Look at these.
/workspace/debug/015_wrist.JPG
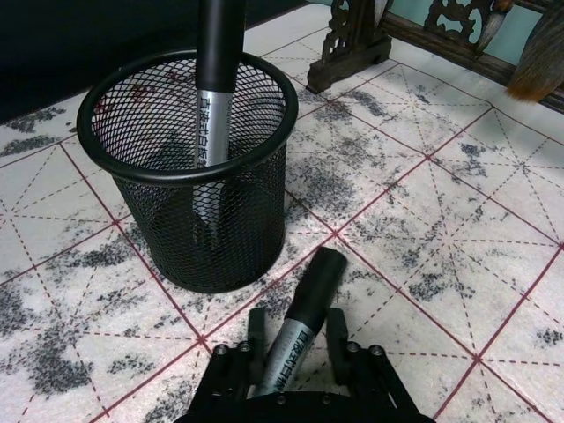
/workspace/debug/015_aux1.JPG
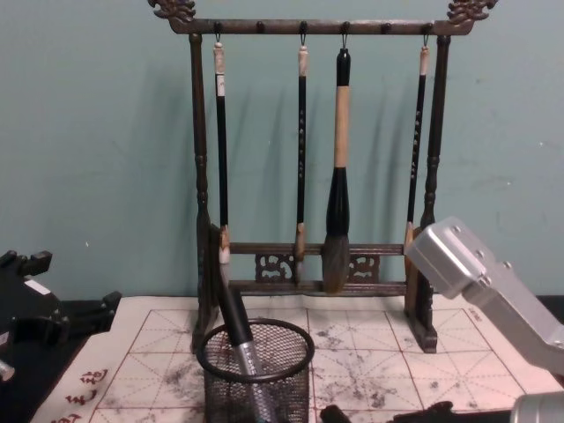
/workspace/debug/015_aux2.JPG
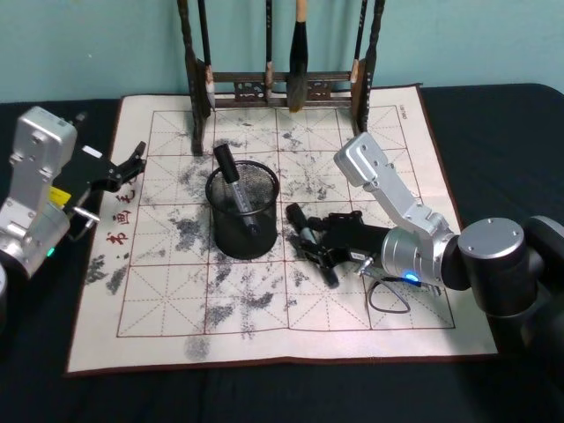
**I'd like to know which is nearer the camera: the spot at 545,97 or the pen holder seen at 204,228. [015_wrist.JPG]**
The pen holder seen at 204,228

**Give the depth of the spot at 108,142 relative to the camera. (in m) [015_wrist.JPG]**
Approx. 0.154 m

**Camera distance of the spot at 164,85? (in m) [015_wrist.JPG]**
Approx. 0.192 m

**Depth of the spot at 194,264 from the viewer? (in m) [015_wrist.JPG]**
Approx. 0.170 m

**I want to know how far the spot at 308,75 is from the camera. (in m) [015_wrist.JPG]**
Approx. 0.301 m

